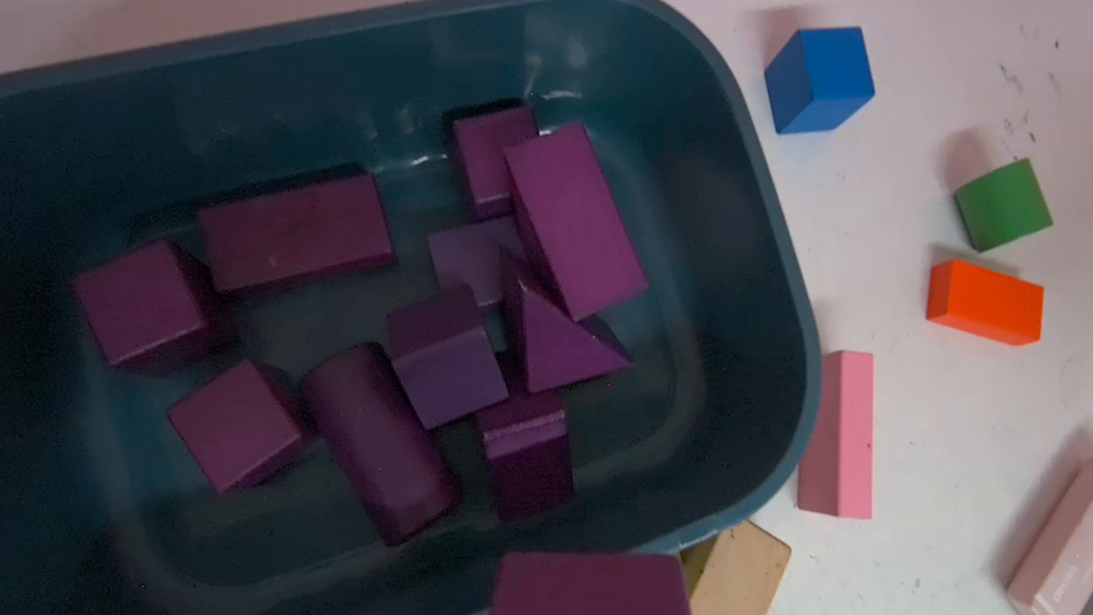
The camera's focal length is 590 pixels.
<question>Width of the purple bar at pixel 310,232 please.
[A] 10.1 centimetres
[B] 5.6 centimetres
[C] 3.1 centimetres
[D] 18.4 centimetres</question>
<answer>[C] 3.1 centimetres</answer>
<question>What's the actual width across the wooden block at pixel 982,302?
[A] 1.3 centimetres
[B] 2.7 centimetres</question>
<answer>[B] 2.7 centimetres</answer>
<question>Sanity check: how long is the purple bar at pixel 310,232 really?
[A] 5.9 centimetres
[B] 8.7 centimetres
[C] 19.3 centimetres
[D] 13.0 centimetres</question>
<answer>[A] 5.9 centimetres</answer>
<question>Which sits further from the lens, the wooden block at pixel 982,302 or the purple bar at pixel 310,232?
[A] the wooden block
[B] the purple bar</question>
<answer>[A] the wooden block</answer>
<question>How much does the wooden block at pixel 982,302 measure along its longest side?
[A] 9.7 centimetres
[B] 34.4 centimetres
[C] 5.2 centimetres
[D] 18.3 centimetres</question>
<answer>[C] 5.2 centimetres</answer>
